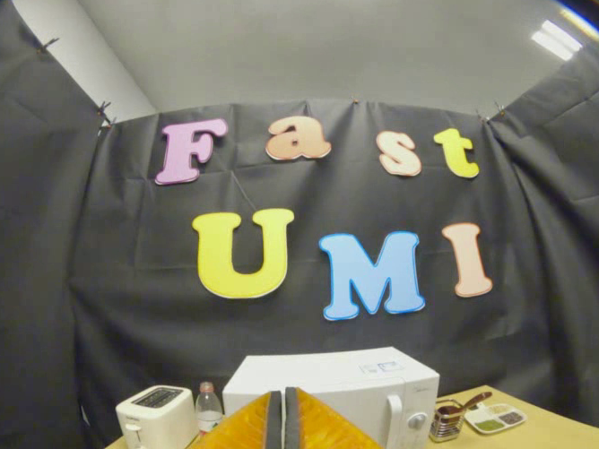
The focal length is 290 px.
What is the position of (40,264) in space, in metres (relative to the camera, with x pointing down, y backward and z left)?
(0.116, -0.658, 0.858)

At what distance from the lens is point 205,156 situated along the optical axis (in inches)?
43.78

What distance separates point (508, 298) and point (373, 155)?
0.851m

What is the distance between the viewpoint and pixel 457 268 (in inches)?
36.96

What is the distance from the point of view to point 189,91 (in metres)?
2.469

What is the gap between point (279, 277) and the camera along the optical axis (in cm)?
90.1

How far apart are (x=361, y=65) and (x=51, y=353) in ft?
9.592

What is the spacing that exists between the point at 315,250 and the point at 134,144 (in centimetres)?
97.5

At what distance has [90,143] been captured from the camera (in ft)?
3.373

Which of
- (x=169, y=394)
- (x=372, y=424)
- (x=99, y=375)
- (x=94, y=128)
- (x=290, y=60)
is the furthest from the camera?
(x=290, y=60)

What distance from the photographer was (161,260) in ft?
2.944

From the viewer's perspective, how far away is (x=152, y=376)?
0.749 m

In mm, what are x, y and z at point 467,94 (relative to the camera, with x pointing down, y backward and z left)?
(-1441, -2102, -1583)

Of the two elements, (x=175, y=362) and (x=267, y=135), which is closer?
(x=175, y=362)

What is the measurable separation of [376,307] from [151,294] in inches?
29.56

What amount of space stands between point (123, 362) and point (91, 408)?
326 mm

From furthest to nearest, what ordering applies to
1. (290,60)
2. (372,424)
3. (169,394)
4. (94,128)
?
(290,60), (94,128), (169,394), (372,424)

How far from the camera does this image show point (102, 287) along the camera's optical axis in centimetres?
82.3

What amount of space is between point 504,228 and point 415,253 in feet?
1.586

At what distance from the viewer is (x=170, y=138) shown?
1.147 m

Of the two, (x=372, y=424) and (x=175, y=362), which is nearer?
(x=372, y=424)

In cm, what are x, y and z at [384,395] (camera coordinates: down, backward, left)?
(35.6, -43.2, -16.9)
